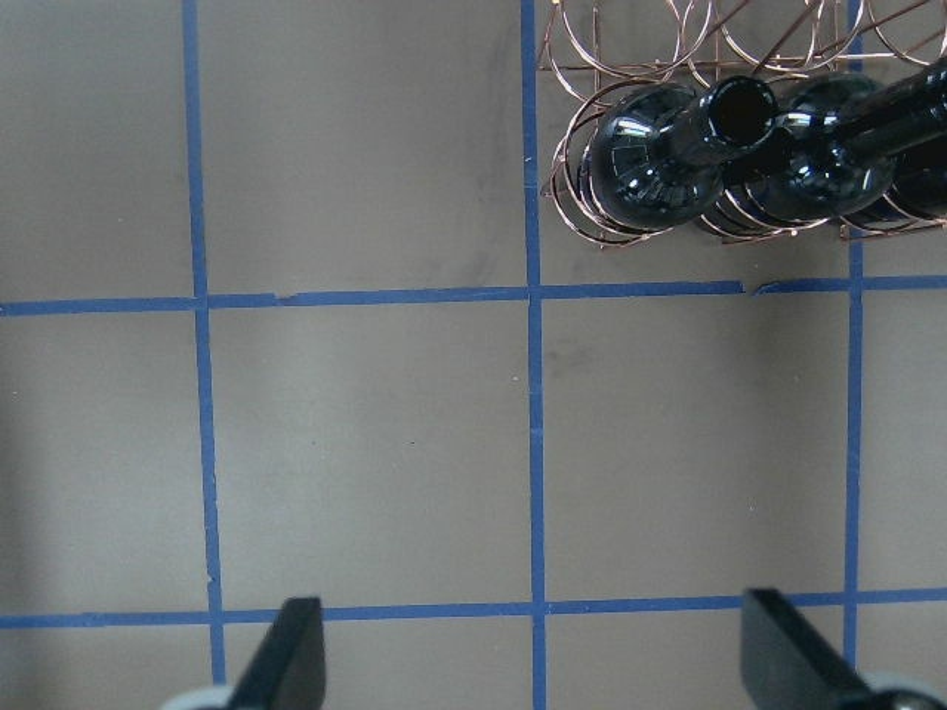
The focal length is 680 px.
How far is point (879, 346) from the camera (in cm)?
50.8
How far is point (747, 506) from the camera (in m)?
0.516
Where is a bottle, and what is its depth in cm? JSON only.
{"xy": [659, 148], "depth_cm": 30.9}
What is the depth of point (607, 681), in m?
0.525
